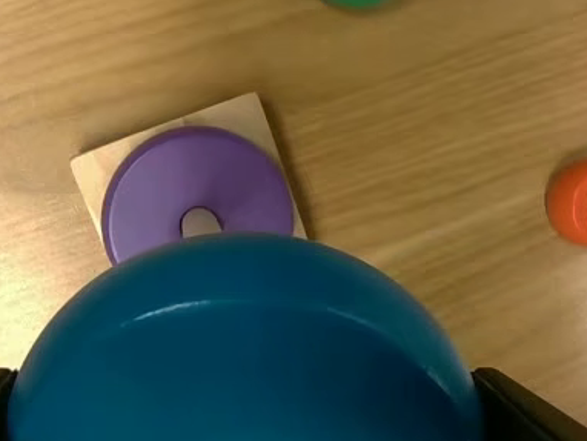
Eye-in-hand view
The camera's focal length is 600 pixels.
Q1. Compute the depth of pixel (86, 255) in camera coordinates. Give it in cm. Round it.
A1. 27 centimetres

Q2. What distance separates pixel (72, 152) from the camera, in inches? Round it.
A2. 10 inches

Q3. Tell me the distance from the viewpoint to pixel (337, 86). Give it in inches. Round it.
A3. 11 inches

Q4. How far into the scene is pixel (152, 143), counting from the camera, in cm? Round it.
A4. 23 centimetres

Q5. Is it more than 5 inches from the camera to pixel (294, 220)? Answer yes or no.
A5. yes

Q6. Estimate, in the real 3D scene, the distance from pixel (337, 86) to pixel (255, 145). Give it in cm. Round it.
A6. 6 centimetres

